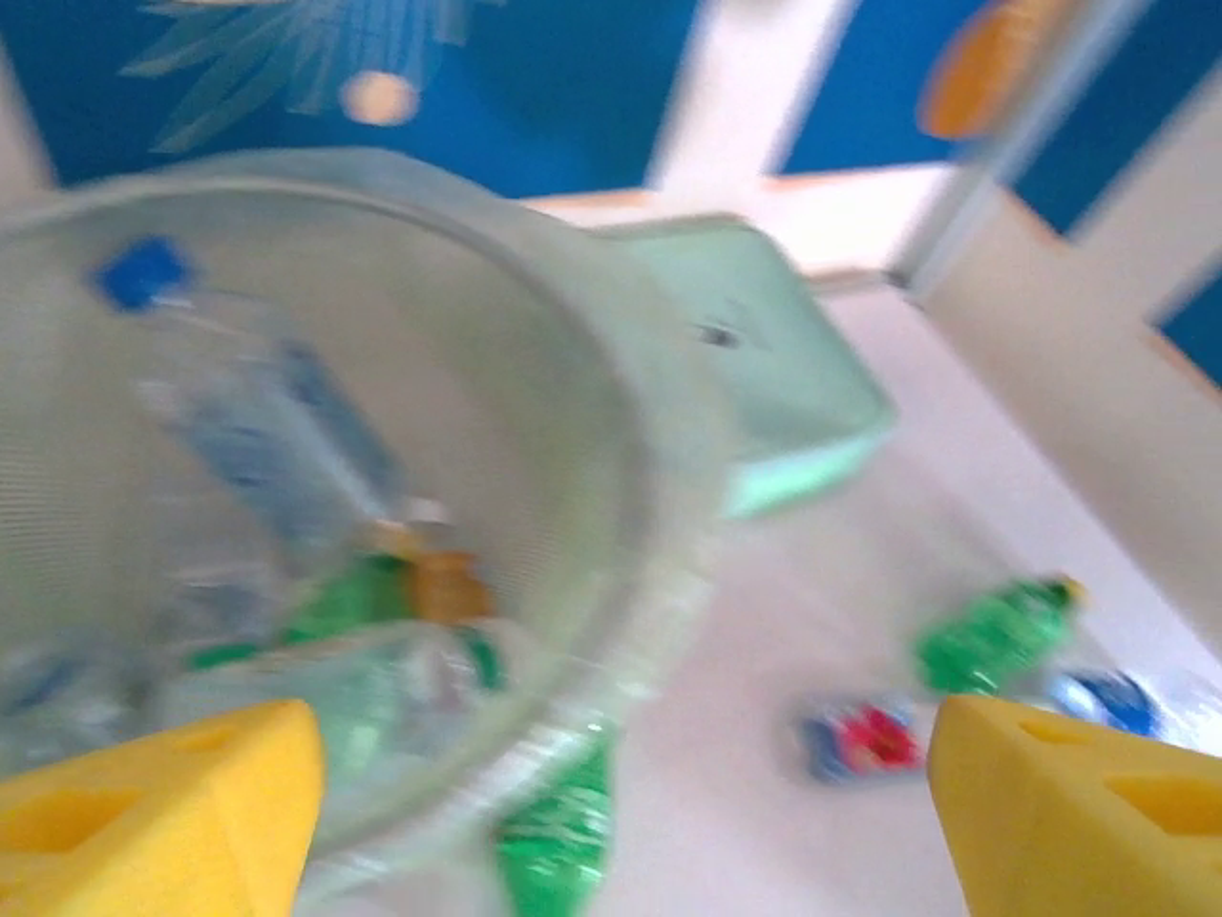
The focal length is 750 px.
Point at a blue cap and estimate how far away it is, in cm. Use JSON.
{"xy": [149, 268], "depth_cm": 28.8}
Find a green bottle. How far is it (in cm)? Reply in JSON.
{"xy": [1007, 629], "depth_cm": 54.1}
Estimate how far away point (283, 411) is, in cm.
32.0
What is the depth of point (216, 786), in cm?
7.2
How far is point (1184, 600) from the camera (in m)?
0.724
